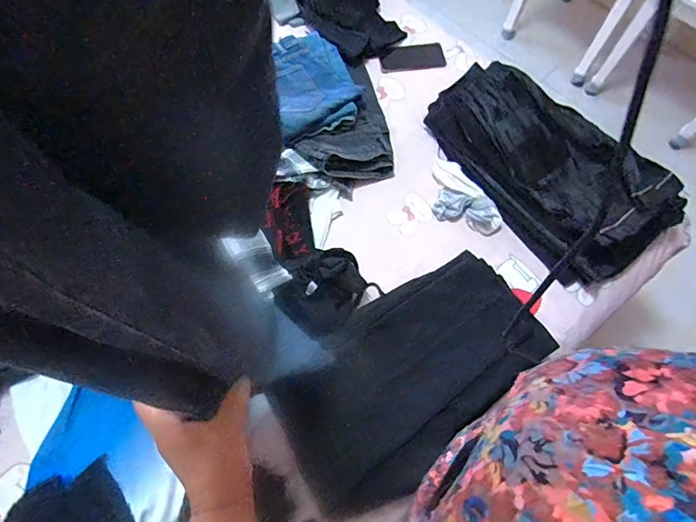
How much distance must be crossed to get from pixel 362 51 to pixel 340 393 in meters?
0.853

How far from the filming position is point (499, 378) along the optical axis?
744mm

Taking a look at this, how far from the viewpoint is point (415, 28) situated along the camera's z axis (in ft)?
3.754

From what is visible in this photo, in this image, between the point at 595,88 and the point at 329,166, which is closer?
the point at 329,166

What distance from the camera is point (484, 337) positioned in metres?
0.772

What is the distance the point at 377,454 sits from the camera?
0.702m

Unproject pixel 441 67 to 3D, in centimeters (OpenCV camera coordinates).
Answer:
(24.4, -50.5, 109.9)

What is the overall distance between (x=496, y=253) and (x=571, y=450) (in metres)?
0.687

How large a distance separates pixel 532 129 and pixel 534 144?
0.040 metres

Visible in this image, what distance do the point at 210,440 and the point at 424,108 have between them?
906 mm

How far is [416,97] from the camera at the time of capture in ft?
3.451

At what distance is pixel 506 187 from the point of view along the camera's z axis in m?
0.884

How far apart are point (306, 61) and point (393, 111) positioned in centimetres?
24.2

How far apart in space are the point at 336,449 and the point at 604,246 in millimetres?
611

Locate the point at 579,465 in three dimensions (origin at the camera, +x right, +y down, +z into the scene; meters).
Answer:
(0.114, 0.100, 0.207)

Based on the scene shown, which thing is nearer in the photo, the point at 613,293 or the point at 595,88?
the point at 613,293

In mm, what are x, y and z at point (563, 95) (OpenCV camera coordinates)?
(936, -720, 1836)

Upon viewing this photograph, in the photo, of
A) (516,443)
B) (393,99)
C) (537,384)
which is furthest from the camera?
(393,99)

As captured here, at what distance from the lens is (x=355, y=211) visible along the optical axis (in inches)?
35.86

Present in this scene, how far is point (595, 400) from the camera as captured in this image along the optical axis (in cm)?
22.8

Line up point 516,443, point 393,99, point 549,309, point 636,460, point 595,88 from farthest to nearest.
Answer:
point 595,88 → point 393,99 → point 549,309 → point 516,443 → point 636,460

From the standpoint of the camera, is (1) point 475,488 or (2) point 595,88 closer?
(1) point 475,488

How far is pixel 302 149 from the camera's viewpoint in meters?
0.888
